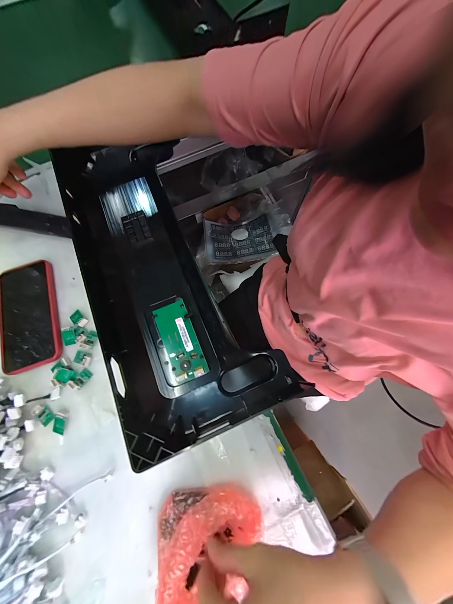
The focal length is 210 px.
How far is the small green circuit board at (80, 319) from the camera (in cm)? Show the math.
Endpoints: (72, 313), (84, 326)
True span ≈ 2.7 cm
Apparent span = √((84 − 72)² + (326 − 313)²) = 18 px
Distance = focal length × true span ÷ apparent span = 210 × 2.7 ÷ 18 = 31.5 cm
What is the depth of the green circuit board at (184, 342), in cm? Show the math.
Endpoints: (165, 300), (194, 379)
True span ≈ 11.8 cm
Apparent span = √((194 − 165)² + (379 − 300)²) = 84 px
Distance = focal length × true span ÷ apparent span = 210 × 11.8 ÷ 84 = 29.5 cm
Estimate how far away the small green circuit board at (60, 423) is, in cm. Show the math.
Endpoints: (62, 412), (57, 434)
True span ≈ 3.1 cm
Apparent span = √((62 − 57)² + (434 − 412)²) = 23 px
Distance = focal length × true span ÷ apparent span = 210 × 3.1 ÷ 23 = 28.3 cm
